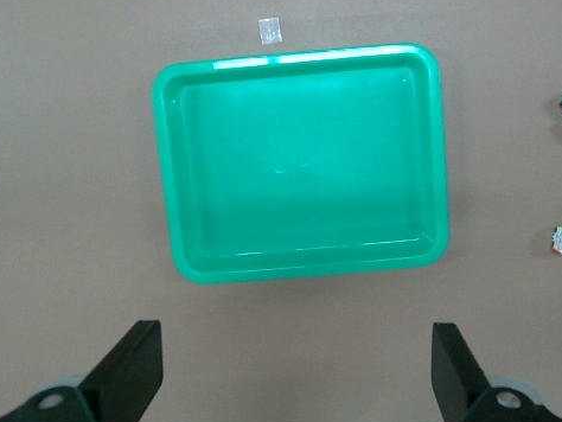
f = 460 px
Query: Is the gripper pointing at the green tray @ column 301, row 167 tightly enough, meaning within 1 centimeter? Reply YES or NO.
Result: NO
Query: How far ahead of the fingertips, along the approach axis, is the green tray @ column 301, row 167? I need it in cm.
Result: The green tray @ column 301, row 167 is 41.1 centimeters ahead.
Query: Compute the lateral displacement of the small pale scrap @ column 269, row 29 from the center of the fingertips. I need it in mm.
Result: Something like 59 millimeters left.
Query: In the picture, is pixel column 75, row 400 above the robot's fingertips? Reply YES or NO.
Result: NO.
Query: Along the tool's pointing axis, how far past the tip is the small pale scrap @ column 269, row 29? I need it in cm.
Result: Approx. 40.3 centimeters.
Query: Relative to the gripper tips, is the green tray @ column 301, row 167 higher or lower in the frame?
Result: The green tray @ column 301, row 167 is higher in the frame.
